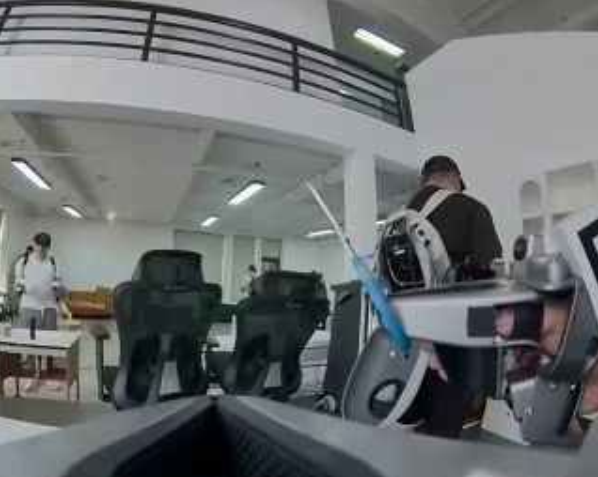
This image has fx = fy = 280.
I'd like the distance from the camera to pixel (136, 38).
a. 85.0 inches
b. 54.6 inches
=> a.
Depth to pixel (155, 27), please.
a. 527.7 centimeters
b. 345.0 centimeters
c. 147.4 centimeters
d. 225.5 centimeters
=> d.
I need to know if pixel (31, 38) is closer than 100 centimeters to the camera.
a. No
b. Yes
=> a.
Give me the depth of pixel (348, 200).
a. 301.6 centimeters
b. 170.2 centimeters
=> a.
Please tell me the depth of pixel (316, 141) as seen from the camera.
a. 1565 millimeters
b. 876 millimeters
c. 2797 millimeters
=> c.
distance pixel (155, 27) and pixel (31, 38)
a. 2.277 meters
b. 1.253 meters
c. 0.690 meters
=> b.
